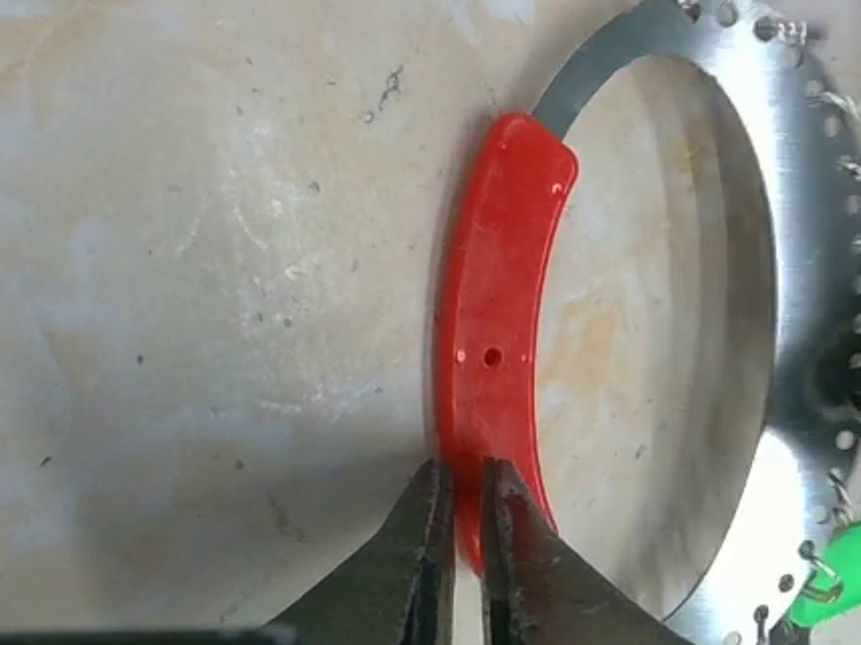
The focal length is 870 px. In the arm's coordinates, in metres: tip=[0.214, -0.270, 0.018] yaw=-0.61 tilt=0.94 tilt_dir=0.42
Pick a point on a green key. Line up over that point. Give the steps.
Green key: at (859, 551)
Going straight down, the gripper lands at: (444, 476)
Offset right in the picture: about 0.131 m
Offset up in the picture: about -0.037 m
Picture right, in the arm's axes = (cos(yaw), sin(yaw)) = (cos(-0.61), sin(-0.61)) = (0.820, -0.573)
Picture up, in the arm's axes = (-sin(yaw), cos(yaw)) = (0.573, 0.820)
Move = offset right * picture right + offset up * picture up = 0.131 * (0.820, -0.573) + (-0.037) * (0.573, 0.820) = (0.086, -0.105) m
New position = tip + move = (0.214, -0.270) + (0.086, -0.105) = (0.300, -0.375) m
Length of the move = sqrt(0.086^2 + (-0.105)^2) = 0.136 m
Lined up before moving (within 0.02 m)? 0.136 >= 0.02, so no
